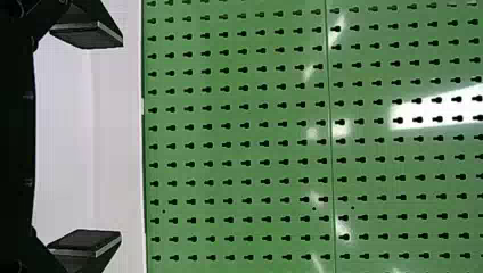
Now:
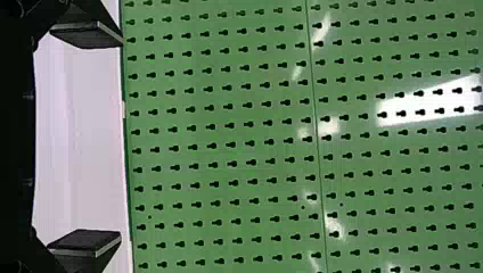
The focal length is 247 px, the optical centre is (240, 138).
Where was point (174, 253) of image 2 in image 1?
[187, 247]
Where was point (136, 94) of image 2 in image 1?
[154, 92]
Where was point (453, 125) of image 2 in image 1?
[471, 133]
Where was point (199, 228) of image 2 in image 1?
[212, 224]
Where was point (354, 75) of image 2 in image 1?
[371, 80]
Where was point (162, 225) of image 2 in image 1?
[175, 220]
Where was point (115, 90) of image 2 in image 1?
[136, 87]
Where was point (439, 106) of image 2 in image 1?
[457, 113]
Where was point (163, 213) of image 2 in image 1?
[177, 208]
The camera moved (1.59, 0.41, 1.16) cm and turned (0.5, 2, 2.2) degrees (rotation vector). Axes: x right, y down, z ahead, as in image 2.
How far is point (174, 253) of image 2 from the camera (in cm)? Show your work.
Same point in image 1: (187, 247)
Lens distortion: small
Without the rotation = (187, 247) rotated by (-0.5, -2, -2.2) degrees = (182, 253)
Shift in x = 182 - 174 = 8 px, too small to triangulate
Depth ~ 63.1 cm
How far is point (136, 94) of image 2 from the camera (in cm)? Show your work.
Same point in image 1: (154, 92)
Lens distortion: small
Without the rotation = (154, 92) rotated by (-0.5, -2, -2.2) degrees = (143, 97)
Shift in x = 143 - 136 = 7 px, too small to triangulate
Depth ~ 65.4 cm
